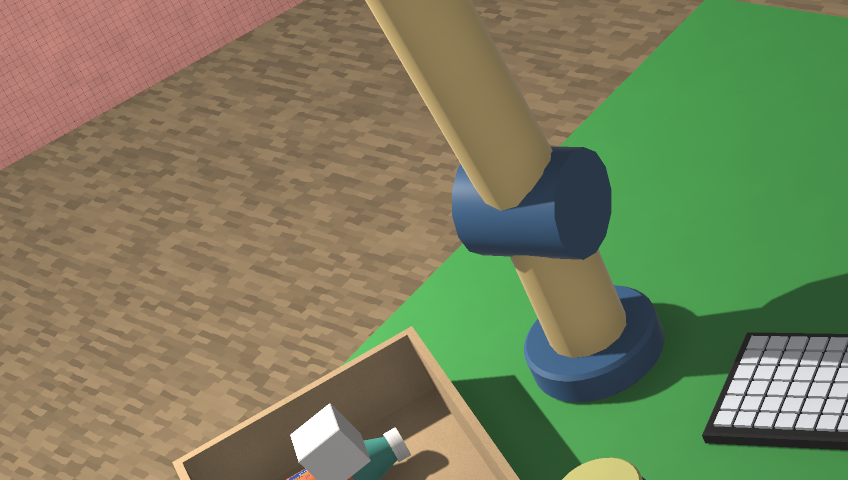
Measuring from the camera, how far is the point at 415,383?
2060mm

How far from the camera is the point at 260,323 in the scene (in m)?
3.948

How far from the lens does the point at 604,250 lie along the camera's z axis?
214.4 cm

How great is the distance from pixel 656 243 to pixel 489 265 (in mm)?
181

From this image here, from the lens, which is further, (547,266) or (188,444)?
(188,444)

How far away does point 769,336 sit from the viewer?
193.1 centimetres

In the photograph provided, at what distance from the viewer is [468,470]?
1960 millimetres

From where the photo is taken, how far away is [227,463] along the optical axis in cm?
202.6

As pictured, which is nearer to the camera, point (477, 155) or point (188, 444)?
point (477, 155)

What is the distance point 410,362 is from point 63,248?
2483mm

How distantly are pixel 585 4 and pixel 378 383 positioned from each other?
8.061 ft

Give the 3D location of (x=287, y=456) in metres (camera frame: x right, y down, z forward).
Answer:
(-0.131, 0.207, 2.047)

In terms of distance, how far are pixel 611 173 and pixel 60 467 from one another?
1.867 metres

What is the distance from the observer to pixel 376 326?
3.808 metres

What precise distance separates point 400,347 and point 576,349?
0.575ft

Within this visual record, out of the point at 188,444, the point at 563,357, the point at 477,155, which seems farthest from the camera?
the point at 188,444

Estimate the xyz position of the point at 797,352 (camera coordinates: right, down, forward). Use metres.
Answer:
(0.331, 0.100, 1.897)

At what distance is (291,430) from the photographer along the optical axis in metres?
2.034

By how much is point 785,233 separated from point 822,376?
233 millimetres

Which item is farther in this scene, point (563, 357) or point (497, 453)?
point (563, 357)

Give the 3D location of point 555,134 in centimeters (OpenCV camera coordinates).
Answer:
(25.0, -20.0, 406.6)

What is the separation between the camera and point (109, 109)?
4.808 metres

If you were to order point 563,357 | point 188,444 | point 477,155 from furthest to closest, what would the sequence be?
point 188,444 > point 563,357 > point 477,155
